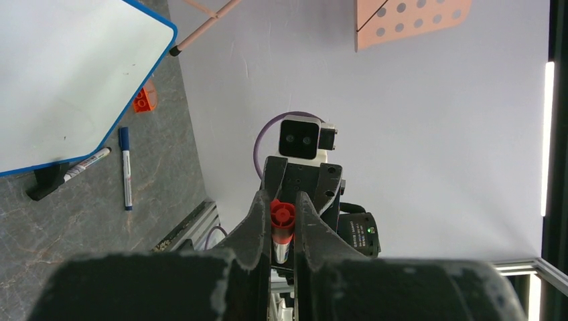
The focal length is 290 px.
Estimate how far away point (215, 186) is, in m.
0.848
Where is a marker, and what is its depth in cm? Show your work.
Pixel: (123, 130)
Edge pixels: (123, 127), (128, 210)
Span in the image = √((128 - 123)² + (210 - 127)²) = 83 px
True span ≈ 13.8 cm
Depth = focal length · true span / span in the image = 290 · 13.8 / 83 = 48.2 cm
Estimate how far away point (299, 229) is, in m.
0.094
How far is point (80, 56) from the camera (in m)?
0.253
